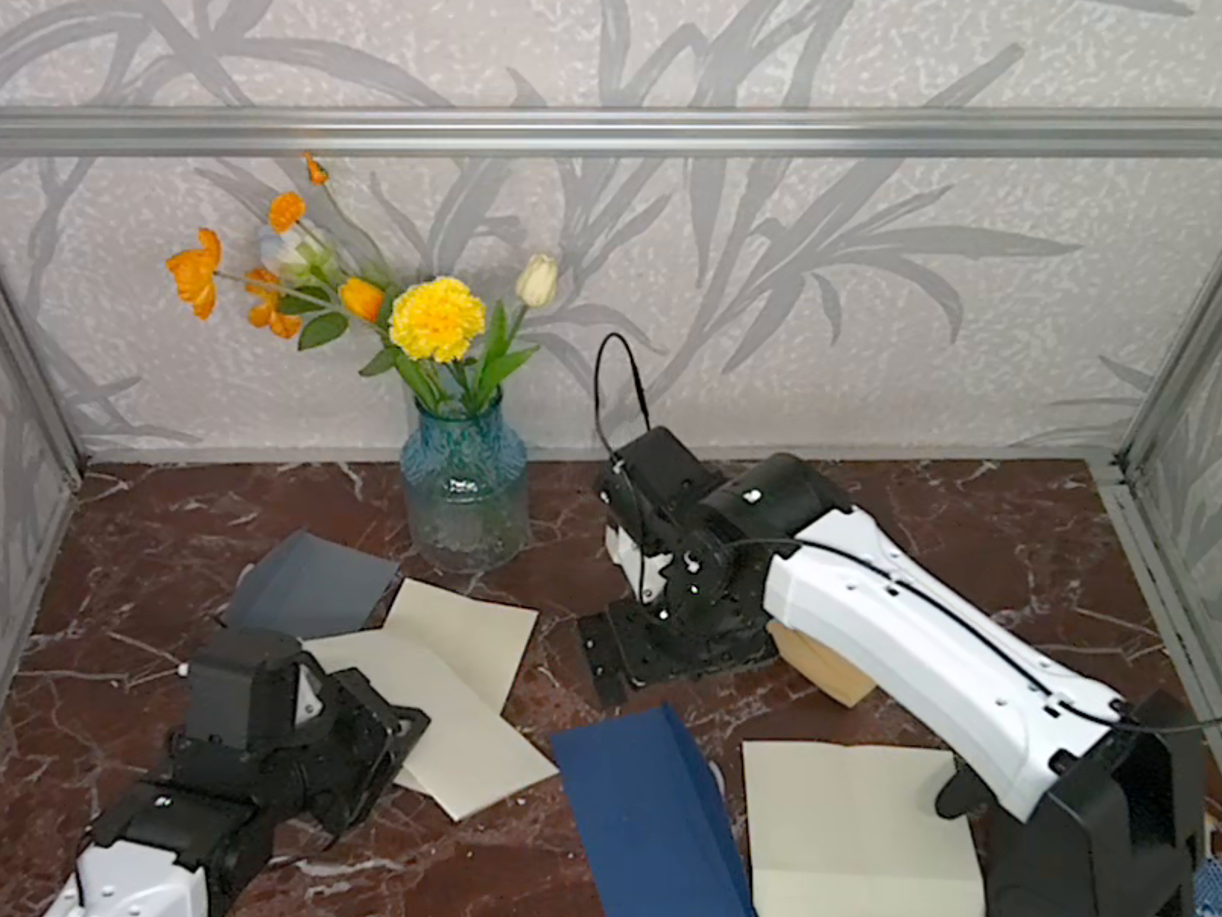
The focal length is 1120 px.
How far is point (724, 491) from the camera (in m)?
0.636
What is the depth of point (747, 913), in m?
0.906
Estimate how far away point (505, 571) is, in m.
1.136
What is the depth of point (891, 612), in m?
0.573
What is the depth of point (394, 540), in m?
1.161
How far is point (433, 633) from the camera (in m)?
1.084
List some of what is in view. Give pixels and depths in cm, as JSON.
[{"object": "blue glass vase", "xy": [464, 478], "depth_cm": 104.8}]
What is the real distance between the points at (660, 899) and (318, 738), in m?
0.340
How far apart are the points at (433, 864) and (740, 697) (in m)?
0.320
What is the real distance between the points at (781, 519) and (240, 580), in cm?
60.4
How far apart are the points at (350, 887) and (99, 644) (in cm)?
36.8
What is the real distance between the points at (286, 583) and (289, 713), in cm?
46.1
